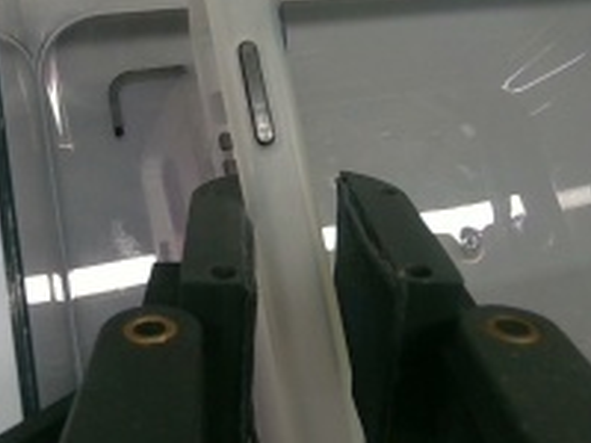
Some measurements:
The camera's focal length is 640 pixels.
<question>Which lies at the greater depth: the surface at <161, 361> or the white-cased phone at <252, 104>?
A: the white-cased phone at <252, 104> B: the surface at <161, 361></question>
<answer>A: the white-cased phone at <252, 104></answer>
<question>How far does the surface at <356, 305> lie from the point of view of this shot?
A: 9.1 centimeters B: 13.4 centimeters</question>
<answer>A: 9.1 centimeters</answer>
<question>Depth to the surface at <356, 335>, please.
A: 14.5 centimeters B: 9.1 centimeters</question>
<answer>B: 9.1 centimeters</answer>
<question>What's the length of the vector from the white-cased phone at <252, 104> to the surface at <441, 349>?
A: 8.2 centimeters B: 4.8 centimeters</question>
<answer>B: 4.8 centimeters</answer>
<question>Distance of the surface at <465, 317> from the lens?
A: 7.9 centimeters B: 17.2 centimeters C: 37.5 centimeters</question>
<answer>A: 7.9 centimeters</answer>
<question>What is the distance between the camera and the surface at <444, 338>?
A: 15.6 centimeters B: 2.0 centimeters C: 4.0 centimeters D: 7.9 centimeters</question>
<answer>D: 7.9 centimeters</answer>
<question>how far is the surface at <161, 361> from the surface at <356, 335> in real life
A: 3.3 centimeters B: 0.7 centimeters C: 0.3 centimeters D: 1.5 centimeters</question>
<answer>A: 3.3 centimeters</answer>
